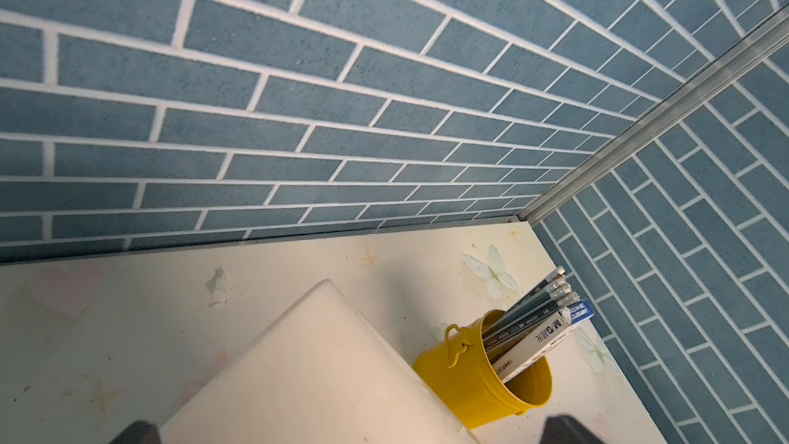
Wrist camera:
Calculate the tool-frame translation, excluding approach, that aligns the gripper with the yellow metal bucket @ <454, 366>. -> right by 11 cm, down by 24 cm
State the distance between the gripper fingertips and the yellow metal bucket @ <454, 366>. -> 35 cm
